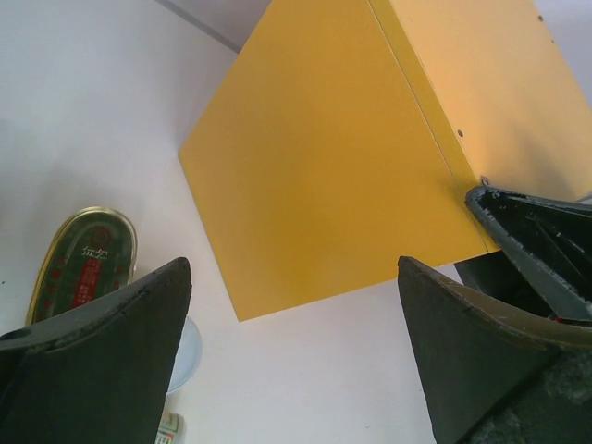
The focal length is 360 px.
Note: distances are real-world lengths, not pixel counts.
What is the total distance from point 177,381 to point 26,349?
0.961 ft

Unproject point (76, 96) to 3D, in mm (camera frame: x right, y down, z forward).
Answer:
(-275, -156, 441)

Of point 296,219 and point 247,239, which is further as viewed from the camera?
point 247,239

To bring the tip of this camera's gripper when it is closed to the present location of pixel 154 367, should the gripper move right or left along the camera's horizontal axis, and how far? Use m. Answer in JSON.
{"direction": "left", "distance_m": 0.043}

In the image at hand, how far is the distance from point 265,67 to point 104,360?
277 mm

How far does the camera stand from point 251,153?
352 millimetres

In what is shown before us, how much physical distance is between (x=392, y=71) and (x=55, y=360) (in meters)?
0.218

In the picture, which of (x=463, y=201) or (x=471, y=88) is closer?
(x=463, y=201)

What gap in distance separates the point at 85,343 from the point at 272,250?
28.7cm

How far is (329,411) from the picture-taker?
48.7 centimetres

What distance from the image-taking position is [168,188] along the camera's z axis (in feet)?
1.536

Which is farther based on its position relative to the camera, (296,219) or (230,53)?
(230,53)

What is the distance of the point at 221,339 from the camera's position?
17.33 inches

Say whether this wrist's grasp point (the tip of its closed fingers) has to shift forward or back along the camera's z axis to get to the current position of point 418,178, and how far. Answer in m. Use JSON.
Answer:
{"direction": "forward", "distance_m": 0.072}

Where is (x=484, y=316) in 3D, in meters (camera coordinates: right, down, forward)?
(0.044, 0.022, 0.085)

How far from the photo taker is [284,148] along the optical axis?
0.312m

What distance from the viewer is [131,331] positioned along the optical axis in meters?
0.097

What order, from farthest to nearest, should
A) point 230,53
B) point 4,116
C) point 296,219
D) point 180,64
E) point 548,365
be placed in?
point 230,53
point 180,64
point 4,116
point 296,219
point 548,365

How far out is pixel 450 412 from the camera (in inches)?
3.95

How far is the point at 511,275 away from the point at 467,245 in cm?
4.6

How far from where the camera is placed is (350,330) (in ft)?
1.815

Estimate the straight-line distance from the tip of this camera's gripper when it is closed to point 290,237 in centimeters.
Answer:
18.5

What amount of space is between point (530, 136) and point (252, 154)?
234mm

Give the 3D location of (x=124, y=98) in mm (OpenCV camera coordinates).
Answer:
(-232, -165, 475)

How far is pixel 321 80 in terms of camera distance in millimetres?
263

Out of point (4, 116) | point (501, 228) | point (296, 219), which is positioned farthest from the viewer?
point (4, 116)

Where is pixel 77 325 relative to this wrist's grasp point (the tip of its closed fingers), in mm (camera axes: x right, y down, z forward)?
(-48, 5, -68)
